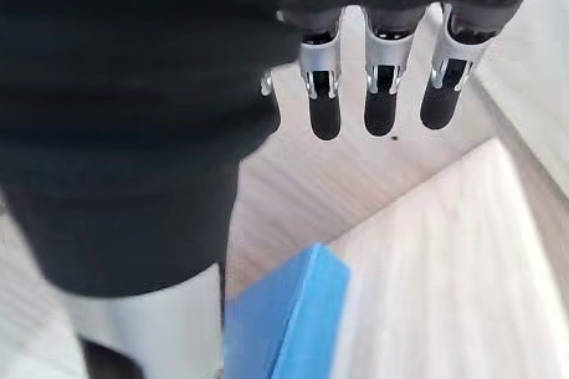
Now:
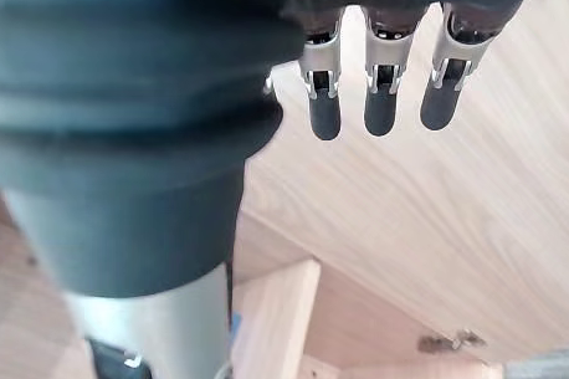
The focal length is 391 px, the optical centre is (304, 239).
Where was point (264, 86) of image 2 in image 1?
on the gripper
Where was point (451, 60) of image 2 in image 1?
on the gripper
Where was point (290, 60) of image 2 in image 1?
on the gripper
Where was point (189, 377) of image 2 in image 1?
on the gripper
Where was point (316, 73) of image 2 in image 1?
on the gripper
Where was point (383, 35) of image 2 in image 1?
on the gripper
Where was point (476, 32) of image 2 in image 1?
on the gripper
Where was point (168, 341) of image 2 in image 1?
on the gripper
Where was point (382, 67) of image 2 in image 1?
on the gripper
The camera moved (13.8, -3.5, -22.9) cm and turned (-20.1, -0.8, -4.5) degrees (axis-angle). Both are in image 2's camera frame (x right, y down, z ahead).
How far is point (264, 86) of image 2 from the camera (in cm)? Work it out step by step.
Match in image 1: it moves with the camera, so can't triangulate
Estimated depth ≈ 6.4 cm
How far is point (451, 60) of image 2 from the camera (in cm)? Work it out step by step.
Match in image 1: it moves with the camera, so can't triangulate
Estimated depth ≈ 13.8 cm
